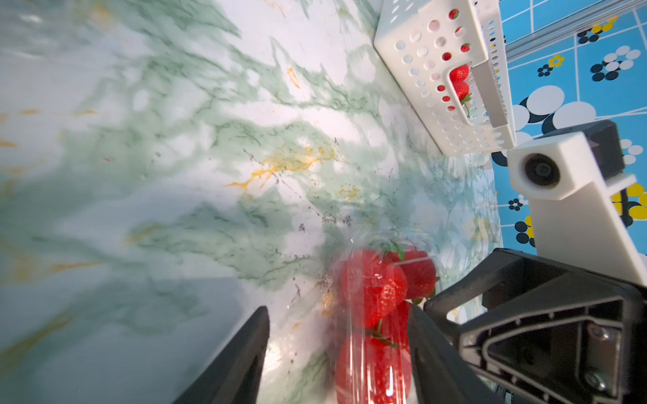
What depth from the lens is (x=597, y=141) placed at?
0.384 feet

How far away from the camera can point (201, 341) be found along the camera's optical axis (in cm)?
9.0

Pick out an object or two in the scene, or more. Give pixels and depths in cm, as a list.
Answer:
- white perforated basket [437, 104]: 25.2 cm

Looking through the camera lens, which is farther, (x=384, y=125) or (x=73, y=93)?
(x=384, y=125)

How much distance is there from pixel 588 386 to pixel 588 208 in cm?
8.2

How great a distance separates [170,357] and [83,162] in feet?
0.228

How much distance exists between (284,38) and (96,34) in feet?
0.292

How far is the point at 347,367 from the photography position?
12.3 centimetres

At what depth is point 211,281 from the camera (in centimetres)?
9.5

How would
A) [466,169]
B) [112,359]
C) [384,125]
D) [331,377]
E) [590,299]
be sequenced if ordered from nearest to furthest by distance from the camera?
[112,359] < [590,299] < [331,377] < [384,125] < [466,169]

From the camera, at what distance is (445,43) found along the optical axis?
0.639ft

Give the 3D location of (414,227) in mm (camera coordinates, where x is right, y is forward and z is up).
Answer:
(84, 237, -37)

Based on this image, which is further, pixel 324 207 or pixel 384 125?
pixel 384 125

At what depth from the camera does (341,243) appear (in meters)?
0.154

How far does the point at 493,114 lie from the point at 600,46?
0.677 metres

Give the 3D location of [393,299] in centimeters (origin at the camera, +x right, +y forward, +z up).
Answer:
(3.4, 13.0, -5.9)

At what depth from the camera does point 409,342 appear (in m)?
0.094

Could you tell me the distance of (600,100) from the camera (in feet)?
1.847
